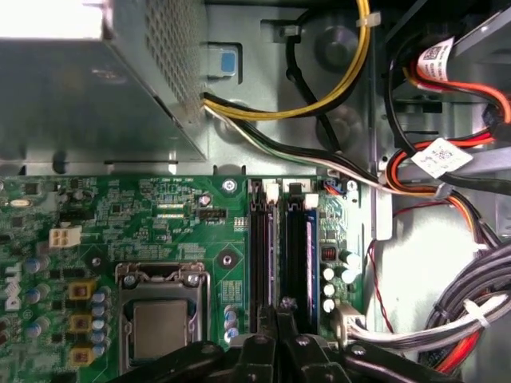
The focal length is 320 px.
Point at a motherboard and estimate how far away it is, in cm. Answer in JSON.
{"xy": [124, 269], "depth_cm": 17.9}
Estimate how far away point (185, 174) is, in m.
0.190
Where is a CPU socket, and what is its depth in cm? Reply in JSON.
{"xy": [164, 307], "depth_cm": 17.8}
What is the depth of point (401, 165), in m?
0.170
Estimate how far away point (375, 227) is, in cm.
19.7
